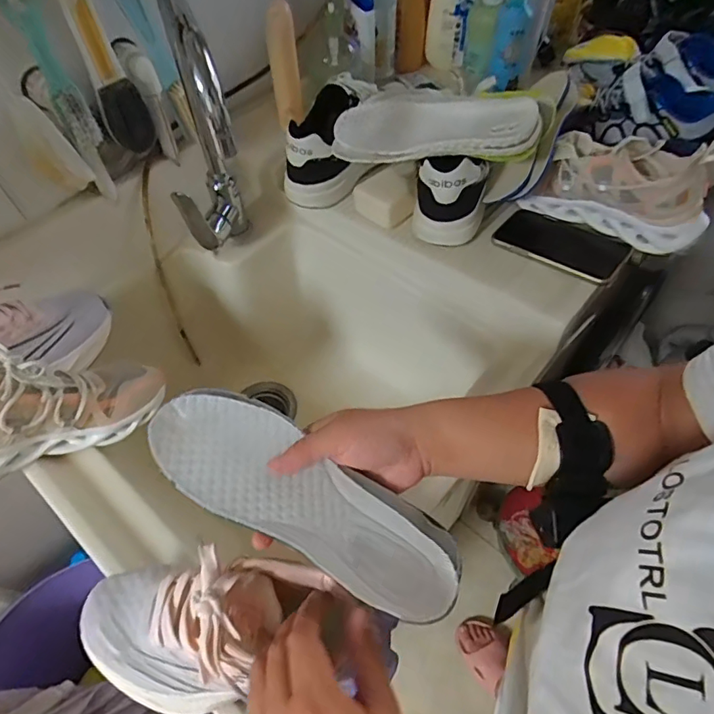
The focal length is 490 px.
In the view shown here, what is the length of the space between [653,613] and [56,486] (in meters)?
0.53

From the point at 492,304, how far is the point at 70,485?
0.51 metres

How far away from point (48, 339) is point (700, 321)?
5.508 feet

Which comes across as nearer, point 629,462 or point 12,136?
point 629,462

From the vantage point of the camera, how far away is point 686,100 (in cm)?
64.2

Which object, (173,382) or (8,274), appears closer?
(8,274)

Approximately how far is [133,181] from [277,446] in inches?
20.80

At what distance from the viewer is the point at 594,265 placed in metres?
0.65

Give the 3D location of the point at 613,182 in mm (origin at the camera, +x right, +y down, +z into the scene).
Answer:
(295, -201, 559)

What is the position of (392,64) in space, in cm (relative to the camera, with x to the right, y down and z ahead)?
(6.4, -52.3, 87.0)

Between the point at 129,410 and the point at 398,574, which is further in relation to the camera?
the point at 129,410

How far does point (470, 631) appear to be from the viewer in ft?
3.89

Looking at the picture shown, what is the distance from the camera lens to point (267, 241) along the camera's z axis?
2.504ft

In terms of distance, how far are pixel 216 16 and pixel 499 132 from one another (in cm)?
54.5

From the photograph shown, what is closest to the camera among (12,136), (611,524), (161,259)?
(611,524)

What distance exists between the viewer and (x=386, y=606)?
295 mm

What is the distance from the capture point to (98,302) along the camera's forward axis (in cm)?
61.0

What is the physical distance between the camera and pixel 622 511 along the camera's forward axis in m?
0.27

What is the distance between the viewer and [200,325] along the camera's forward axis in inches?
31.62

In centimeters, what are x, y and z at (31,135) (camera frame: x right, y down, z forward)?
(-35.9, -24.4, 53.7)

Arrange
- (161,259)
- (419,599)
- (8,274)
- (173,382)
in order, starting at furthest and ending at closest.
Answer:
(173,382)
(161,259)
(8,274)
(419,599)

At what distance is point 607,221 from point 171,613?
63.4 centimetres

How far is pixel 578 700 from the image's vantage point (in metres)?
0.23
